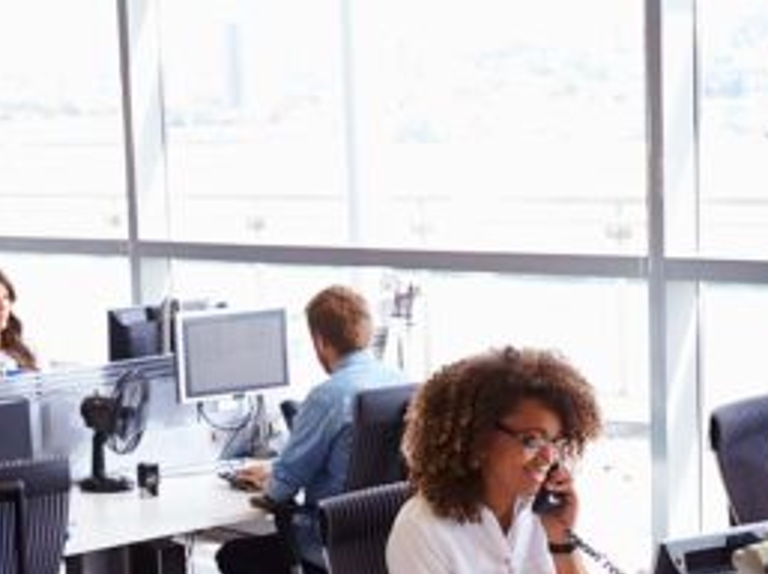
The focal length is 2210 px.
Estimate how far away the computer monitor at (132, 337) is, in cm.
728.9
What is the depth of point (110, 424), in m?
6.527
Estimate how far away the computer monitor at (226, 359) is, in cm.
681.6
